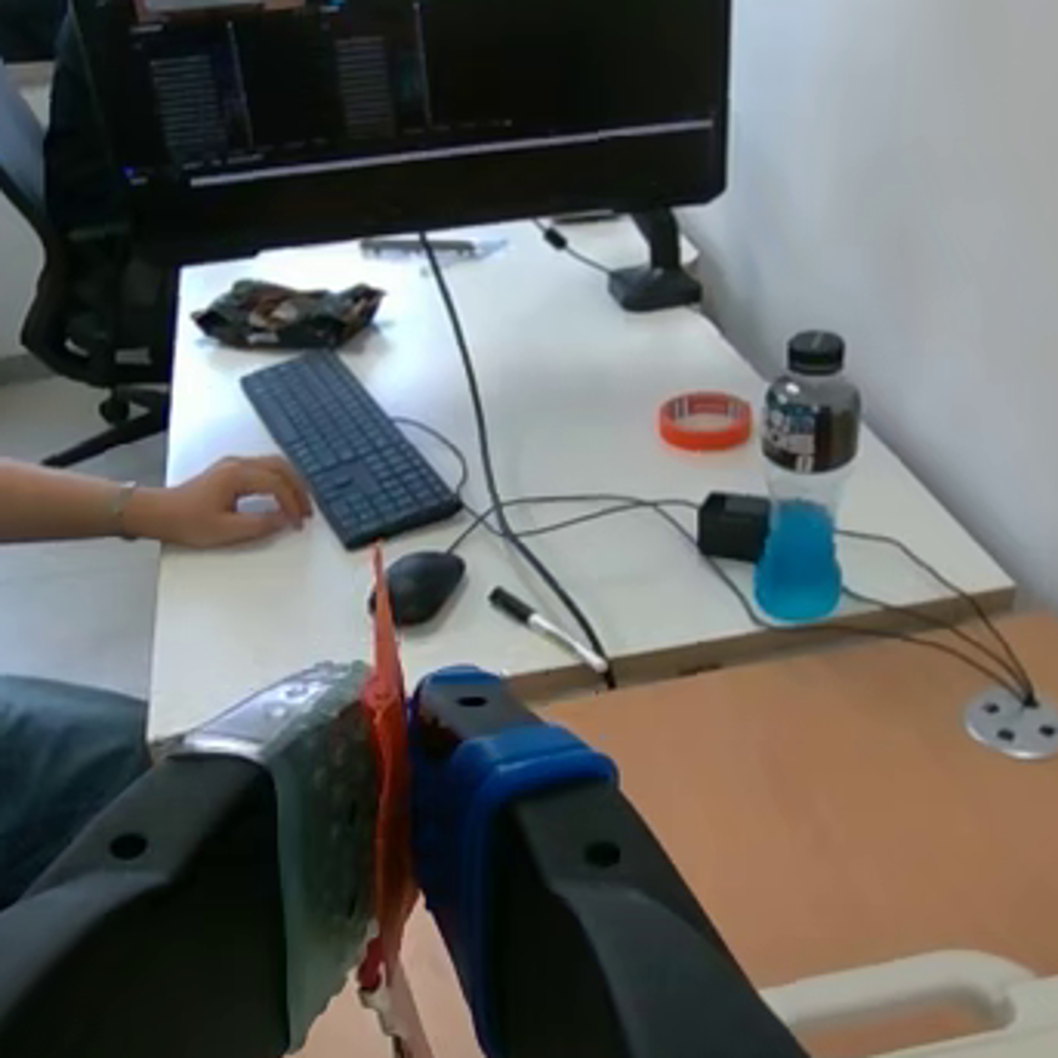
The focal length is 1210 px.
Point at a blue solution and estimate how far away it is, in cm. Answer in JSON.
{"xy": [797, 581], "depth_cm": 94.9}
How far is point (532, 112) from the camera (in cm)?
117.4
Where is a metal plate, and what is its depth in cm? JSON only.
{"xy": [1031, 735], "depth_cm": 84.2}
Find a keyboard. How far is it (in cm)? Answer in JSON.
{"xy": [365, 473], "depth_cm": 117.0}
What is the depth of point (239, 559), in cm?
109.6
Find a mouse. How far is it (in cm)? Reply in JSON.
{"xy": [427, 581], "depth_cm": 100.5}
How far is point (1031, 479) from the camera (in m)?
0.963
